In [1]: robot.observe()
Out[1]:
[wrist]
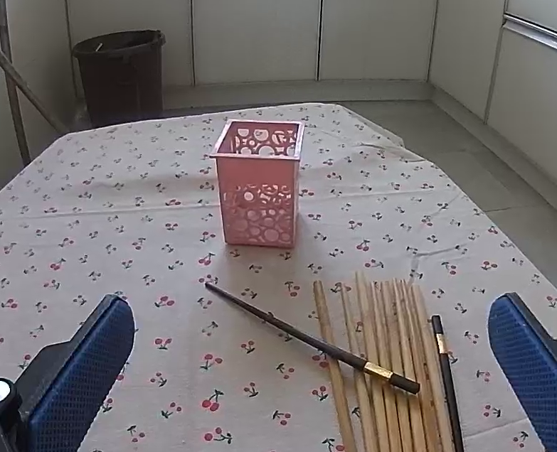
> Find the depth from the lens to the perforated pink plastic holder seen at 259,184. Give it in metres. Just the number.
0.387
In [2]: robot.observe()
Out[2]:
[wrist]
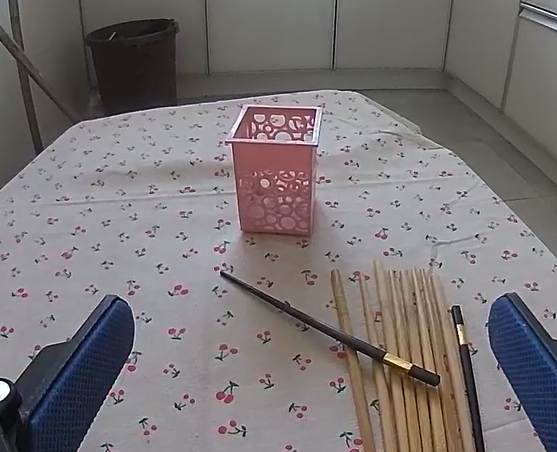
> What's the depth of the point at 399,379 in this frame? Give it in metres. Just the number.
0.280
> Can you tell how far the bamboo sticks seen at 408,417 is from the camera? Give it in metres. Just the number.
0.256
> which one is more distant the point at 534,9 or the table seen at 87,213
point at 534,9
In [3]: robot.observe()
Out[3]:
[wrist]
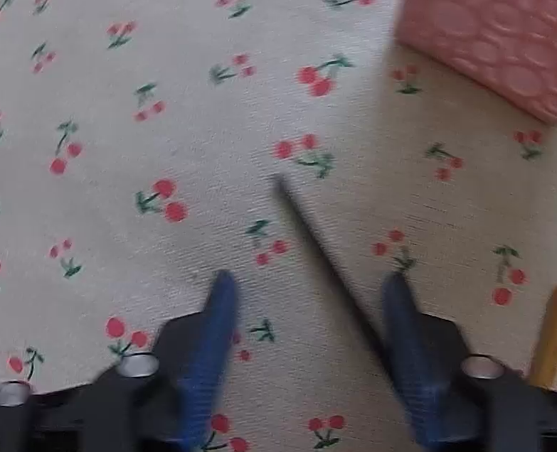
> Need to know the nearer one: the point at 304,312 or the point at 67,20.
point at 304,312
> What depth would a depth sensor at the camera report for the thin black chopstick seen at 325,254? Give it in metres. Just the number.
0.127
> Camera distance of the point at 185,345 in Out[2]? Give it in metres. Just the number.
0.315
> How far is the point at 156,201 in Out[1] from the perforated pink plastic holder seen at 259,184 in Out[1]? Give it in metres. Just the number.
0.163
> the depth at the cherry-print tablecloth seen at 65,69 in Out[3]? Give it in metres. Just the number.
0.141
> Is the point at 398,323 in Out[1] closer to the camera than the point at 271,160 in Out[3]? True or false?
False.
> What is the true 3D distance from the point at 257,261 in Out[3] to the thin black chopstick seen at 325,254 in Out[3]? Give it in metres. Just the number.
0.020
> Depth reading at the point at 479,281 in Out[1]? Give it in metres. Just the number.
0.379
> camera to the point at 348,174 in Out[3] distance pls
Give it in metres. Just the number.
0.131
